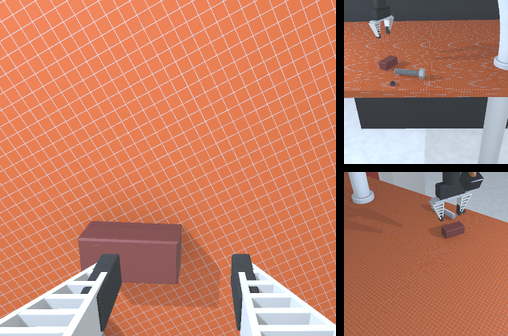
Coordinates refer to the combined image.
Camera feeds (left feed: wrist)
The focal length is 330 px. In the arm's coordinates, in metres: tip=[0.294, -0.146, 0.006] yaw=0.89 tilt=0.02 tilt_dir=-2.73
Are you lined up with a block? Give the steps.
Block: pixel (135, 249)
Where the gripper would land: (188, 191)
Offset right in the image ≈ -0.033 m
Offset up in the image ≈ -0.029 m
Image right, in the arm's axes = (cos(yaw), sin(yaw)) = (cos(0.89), sin(0.89)) = (0.629, 0.777)
Image up, in the arm's axes = (-sin(yaw), cos(yaw)) = (-0.777, 0.629)
Move = offset right × image right + offset up × image up = -0.033 × (0.629, 0.777) + (-0.029) × (-0.777, 0.629) = (0.002, -0.044) m
Goal = tip + move = (0.294, -0.146) + (0.002, -0.044) = (0.296, -0.190) m
Distance to move = √(0.002² + (-0.044)²) = 0.044 m
Lined up (within 0.02 m)? 0.044 ≥ 0.02, so no
